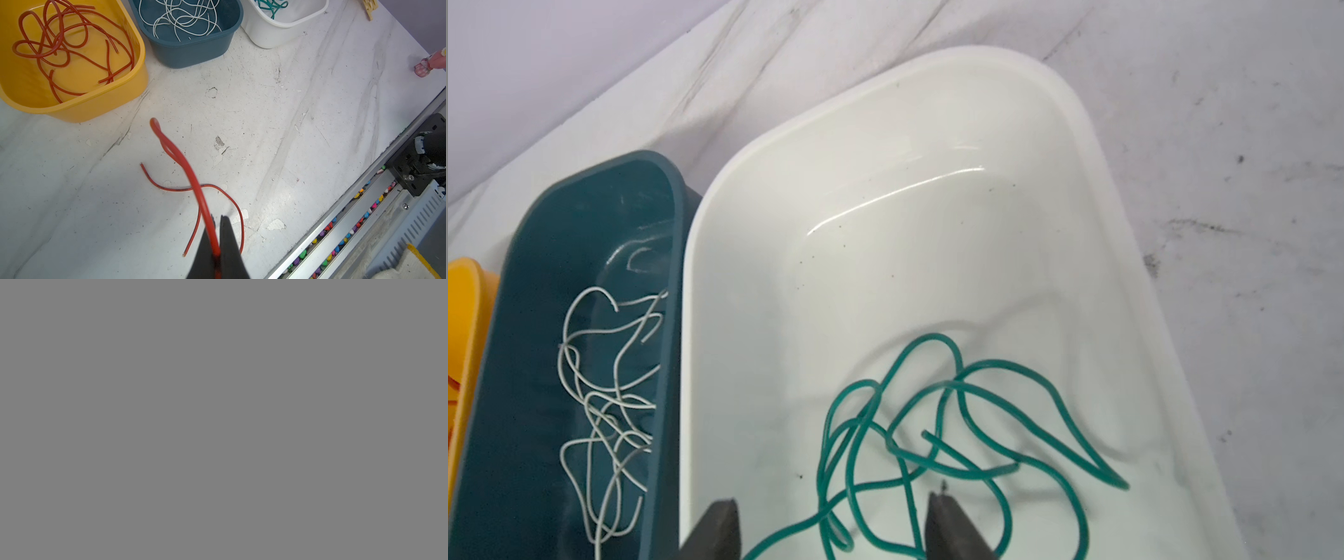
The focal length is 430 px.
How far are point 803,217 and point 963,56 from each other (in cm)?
10.7

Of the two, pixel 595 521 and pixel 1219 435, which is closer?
pixel 1219 435

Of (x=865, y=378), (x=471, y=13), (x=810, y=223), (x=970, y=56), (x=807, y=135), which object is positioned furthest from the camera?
(x=471, y=13)

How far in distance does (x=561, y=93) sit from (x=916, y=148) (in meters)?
0.419

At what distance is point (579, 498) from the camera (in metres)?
0.251

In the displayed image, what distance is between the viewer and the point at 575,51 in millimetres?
352

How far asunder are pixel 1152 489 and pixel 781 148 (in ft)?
0.601

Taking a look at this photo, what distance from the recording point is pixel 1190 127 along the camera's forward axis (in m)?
0.188

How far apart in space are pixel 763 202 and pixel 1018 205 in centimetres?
11.8

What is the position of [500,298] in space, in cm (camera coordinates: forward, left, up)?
(23.3, 24.8, -1.1)

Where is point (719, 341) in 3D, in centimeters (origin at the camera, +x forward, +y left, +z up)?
(18.3, 8.0, -2.6)

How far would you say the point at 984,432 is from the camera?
0.596 ft

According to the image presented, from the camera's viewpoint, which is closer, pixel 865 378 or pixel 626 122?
pixel 865 378

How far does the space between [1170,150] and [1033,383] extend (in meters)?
0.102

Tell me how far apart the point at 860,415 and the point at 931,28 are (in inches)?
7.83

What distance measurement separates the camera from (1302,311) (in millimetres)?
164

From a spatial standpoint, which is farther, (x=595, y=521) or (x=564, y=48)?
(x=564, y=48)

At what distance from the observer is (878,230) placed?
220 millimetres

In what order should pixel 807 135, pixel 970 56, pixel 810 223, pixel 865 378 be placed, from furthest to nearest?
pixel 810 223
pixel 865 378
pixel 807 135
pixel 970 56

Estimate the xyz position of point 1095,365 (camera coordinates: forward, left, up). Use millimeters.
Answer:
(174, -72, -29)

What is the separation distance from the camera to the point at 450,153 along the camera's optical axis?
0.420 metres

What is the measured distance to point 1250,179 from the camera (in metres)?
0.177

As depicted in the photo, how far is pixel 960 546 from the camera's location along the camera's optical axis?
7.8cm
